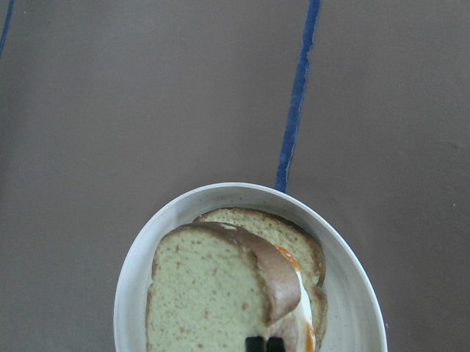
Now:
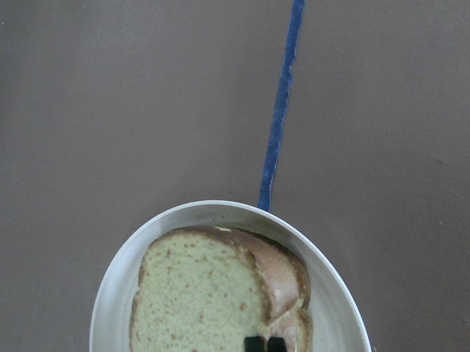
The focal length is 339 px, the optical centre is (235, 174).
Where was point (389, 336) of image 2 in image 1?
[401, 313]
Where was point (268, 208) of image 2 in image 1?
[285, 190]
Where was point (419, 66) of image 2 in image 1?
[436, 52]
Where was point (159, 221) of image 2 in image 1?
[178, 204]
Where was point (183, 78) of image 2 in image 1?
[202, 65]
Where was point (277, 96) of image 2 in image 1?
[294, 82]
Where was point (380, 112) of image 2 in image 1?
[397, 97]
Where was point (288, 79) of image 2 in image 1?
[305, 65]
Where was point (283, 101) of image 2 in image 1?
[300, 87]
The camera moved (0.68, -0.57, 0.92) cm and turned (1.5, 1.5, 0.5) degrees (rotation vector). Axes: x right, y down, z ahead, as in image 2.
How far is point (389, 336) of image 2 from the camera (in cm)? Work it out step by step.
Same point in image 1: (401, 313)
Lens distortion: small
With the camera's turn undone = (401, 313) rotated by (-1.5, -1.5, -0.5) degrees = (393, 320)
Parallax in y = 320 - 336 = -16 px
Pixels from centre = 320 - 174 = 146 px
Depth = (focal length * move down - pixels from centre * move ahead) / parallax = (339 * (-0.57) - 146 * 0.92) / (-16) = (-193.23 - 134.32) / (-16) = -327.55 / (-16) = 20.5 cm
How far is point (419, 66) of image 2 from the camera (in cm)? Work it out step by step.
Same point in image 1: (436, 52)
Lens distortion: small
With the camera's turn undone = (436, 52) rotated by (-1.5, -1.5, -0.5) degrees = (421, 62)
Parallax in y = 62 - 66 = -4 px, too small to triangulate
Depth by eye: about 22.2 cm
